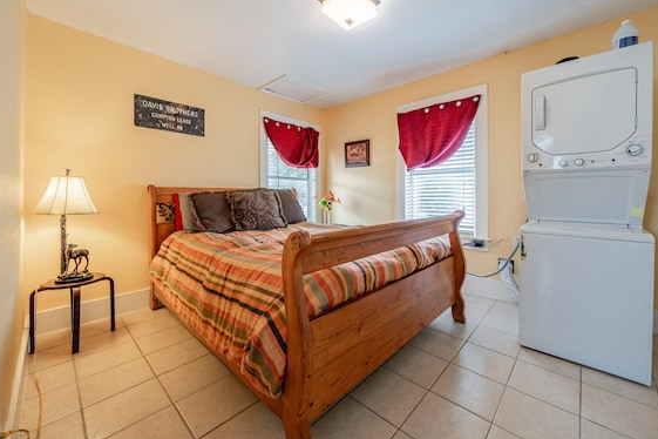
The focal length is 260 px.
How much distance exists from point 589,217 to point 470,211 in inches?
45.6

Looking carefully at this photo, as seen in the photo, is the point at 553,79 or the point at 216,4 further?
the point at 216,4

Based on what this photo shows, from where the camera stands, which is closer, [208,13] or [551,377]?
[551,377]

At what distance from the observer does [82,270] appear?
2371 mm

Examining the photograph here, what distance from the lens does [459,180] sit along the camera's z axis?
281cm

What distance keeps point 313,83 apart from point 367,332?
288 centimetres

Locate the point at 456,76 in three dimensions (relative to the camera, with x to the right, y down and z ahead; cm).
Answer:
(139, -154, 271)

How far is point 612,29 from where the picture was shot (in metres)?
1.88

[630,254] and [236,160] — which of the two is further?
[236,160]

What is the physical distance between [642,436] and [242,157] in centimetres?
365

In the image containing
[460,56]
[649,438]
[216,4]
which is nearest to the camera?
[649,438]

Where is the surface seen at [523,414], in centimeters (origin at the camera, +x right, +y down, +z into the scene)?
(94, 94, 123)

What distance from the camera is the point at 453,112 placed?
2.73 m

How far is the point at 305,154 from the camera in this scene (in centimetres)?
381

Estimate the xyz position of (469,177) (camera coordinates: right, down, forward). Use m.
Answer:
(1.53, -0.45, 2.73)

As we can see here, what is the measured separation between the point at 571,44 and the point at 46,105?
4251 mm

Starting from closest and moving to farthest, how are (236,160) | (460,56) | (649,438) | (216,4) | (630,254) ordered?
1. (649,438)
2. (630,254)
3. (216,4)
4. (460,56)
5. (236,160)

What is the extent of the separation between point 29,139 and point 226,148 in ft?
4.84

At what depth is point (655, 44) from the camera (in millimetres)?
1744

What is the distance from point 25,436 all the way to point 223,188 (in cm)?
225

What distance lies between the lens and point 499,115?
246 cm

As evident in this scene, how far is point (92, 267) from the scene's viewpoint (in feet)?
7.87

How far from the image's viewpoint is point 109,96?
7.91 ft
